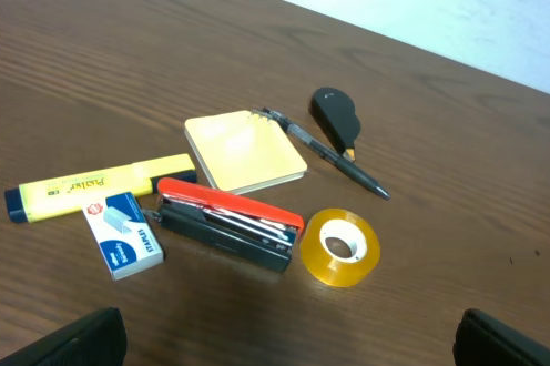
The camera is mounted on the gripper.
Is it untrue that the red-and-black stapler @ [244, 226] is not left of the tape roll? yes
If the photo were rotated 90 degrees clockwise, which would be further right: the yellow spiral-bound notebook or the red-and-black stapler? the yellow spiral-bound notebook
